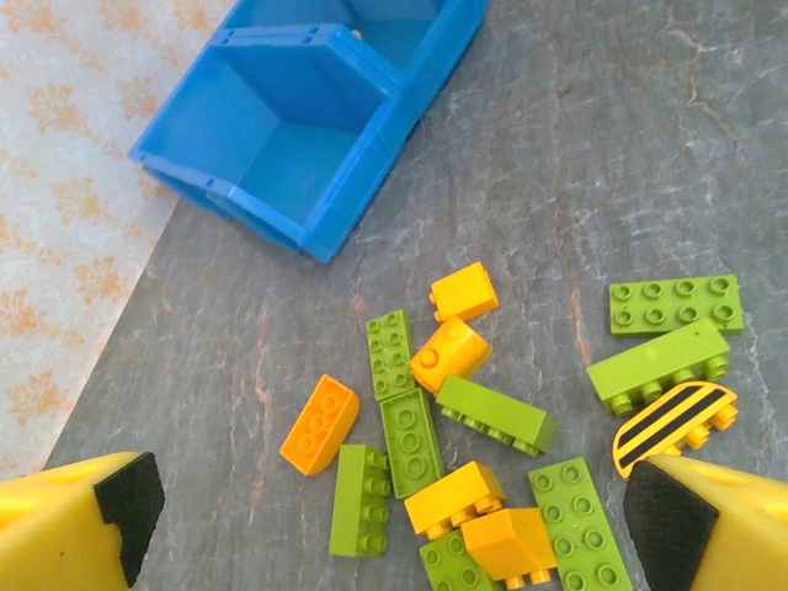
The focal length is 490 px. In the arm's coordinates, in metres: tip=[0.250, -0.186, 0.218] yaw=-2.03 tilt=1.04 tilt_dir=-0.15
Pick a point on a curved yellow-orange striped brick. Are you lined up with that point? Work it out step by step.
Curved yellow-orange striped brick: pixel (675, 419)
Spot straight below the gripper: (578, 532)
Gap right in the picture ≈ 0.056 m
Gap up in the picture ≈ 0.044 m
Picture right, in the arm's axes = (cos(yaw), sin(yaw)) = (cos(-2.03), sin(-2.03)) = (-0.443, -0.896)
Picture up, in the arm's axes = (-sin(yaw), cos(yaw)) = (0.896, -0.443)
Move = gap right × picture right + gap up × picture up = 0.056 × (-0.443, -0.896) + 0.044 × (0.896, -0.443) = (0.015, -0.070) m
New position = tip + move = (0.250, -0.186) + (0.015, -0.070) = (0.265, -0.256) m
Distance to move = √(0.015² + (-0.070)²) = 0.072 m
Lined up (within 0.02 m)? 0.072 ≥ 0.02, so no
